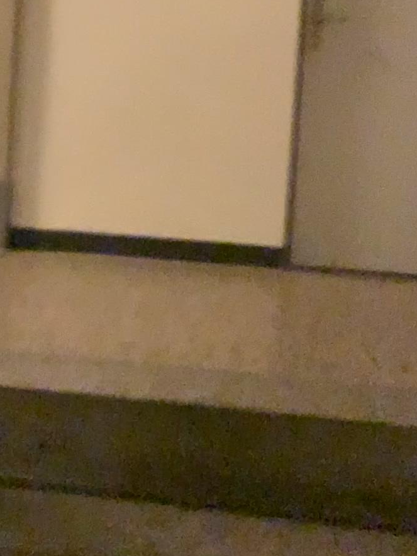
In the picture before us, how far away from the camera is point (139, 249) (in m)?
4.19

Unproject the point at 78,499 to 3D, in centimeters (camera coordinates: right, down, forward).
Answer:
(-21, 35, 163)

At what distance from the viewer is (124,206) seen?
163 inches

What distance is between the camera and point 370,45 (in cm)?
410

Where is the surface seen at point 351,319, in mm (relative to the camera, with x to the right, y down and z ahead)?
(369, 105, 2687)

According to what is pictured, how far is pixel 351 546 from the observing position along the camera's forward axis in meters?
1.55

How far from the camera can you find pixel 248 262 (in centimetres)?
416

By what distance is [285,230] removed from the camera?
13.6 feet

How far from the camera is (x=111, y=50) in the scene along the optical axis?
4.09 m

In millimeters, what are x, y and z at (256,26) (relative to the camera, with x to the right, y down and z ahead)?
(198, -1006, 4036)

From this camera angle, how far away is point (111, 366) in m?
1.99

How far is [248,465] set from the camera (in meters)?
1.71
